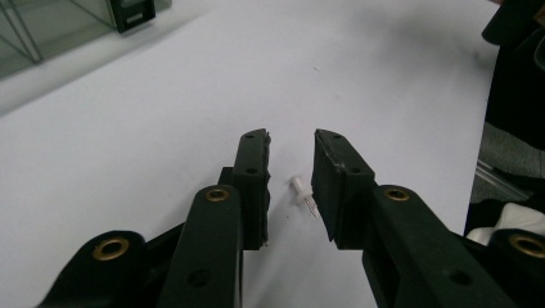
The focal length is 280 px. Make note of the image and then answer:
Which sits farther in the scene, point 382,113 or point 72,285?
point 382,113

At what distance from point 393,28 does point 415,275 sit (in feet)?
0.85

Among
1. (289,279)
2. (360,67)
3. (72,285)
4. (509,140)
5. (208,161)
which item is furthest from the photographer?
(509,140)

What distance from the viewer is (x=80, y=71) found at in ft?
0.50

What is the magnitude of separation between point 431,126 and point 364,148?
0.06m

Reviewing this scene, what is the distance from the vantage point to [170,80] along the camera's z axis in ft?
0.53

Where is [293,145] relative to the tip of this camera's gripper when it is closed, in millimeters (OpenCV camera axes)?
(7, 0, 47)

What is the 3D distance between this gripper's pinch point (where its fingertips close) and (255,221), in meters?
0.04

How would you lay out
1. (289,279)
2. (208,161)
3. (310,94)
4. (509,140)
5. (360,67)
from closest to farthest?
(289,279) < (208,161) < (310,94) < (360,67) < (509,140)

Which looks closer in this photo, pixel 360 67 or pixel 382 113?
pixel 382 113

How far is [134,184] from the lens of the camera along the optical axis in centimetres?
12.3

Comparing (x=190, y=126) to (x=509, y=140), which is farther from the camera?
(x=509, y=140)

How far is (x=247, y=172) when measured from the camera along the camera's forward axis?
0.254 feet

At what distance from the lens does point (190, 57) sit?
0.18 metres

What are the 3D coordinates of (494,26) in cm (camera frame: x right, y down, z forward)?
(18.9, -10.9, 23.6)

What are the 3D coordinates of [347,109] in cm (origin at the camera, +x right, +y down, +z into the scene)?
(4.9, -2.9, 18.1)

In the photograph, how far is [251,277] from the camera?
0.368 feet

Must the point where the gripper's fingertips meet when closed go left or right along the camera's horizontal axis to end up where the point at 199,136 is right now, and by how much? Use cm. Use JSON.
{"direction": "left", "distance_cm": 4.2}

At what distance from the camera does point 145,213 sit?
4.60 inches

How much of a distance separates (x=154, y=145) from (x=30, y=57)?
0.269ft

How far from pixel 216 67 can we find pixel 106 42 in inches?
2.63

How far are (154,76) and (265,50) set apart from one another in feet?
0.25

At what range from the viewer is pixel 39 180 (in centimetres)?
11.5

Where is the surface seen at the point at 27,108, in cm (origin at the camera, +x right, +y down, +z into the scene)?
(-11.7, -2.2, 13.3)

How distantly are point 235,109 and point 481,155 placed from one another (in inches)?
52.67

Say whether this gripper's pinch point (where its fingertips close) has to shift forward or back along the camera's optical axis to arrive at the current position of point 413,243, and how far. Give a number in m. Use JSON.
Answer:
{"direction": "back", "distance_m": 0.050}

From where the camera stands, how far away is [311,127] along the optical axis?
0.17m
